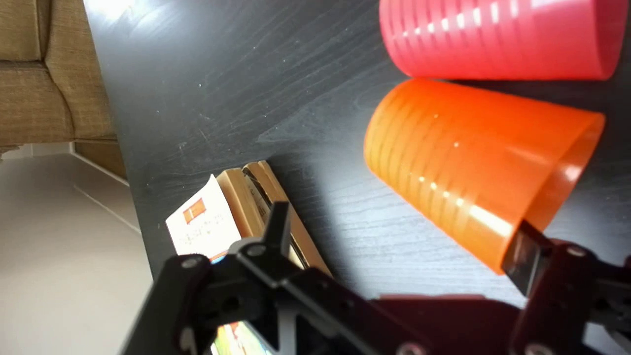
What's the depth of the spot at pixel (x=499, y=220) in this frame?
13.2 centimetres.
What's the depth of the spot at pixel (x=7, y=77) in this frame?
90.0 centimetres.
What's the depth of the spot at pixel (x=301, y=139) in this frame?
28.6 centimetres.
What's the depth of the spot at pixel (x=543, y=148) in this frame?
12.7 centimetres.
